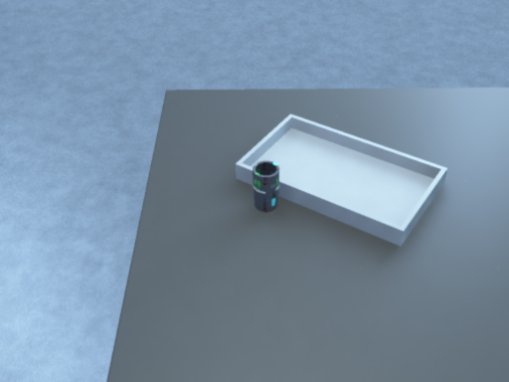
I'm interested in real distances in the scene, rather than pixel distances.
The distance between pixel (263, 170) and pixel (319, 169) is 0.101 m.
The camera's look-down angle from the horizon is 40°.
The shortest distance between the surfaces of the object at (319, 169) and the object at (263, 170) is 0.007 m.
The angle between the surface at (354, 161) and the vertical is 90°.
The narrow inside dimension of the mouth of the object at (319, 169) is 0.131 m.
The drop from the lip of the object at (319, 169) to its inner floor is 0.019 m.
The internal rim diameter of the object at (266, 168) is 0.027 m.
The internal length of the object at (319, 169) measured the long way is 0.230 m.
